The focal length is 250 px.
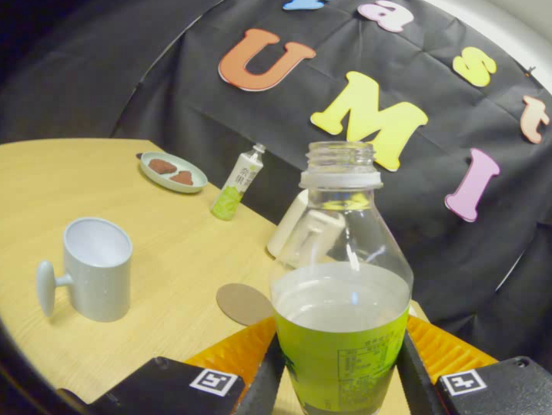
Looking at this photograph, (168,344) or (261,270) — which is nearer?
(168,344)

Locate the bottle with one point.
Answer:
(340, 305)

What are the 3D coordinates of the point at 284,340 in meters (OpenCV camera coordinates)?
(0.000, 0.067, 0.096)

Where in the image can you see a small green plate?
(173, 172)

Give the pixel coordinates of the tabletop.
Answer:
[167, 258]

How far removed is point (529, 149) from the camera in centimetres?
59.2

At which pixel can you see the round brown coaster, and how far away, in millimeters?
(242, 303), 362 millimeters

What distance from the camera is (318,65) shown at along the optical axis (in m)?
0.735

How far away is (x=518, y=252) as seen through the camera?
630 millimetres

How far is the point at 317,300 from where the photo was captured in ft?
0.281

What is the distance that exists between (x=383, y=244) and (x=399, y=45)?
1.032 meters

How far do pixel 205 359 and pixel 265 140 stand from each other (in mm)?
769

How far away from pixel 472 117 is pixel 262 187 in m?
0.844

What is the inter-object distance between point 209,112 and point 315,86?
0.378 meters

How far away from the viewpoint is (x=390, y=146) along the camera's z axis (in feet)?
2.423

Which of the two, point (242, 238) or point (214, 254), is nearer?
point (214, 254)

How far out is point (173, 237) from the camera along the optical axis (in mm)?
442

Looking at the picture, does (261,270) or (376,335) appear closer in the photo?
(376,335)

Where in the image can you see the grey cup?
(95, 268)

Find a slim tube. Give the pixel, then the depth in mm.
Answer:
(239, 183), 577 mm

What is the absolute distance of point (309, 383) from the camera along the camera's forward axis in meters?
0.091

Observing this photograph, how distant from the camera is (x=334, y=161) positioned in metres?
0.094

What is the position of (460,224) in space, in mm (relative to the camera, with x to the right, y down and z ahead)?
(650, 64, 709)
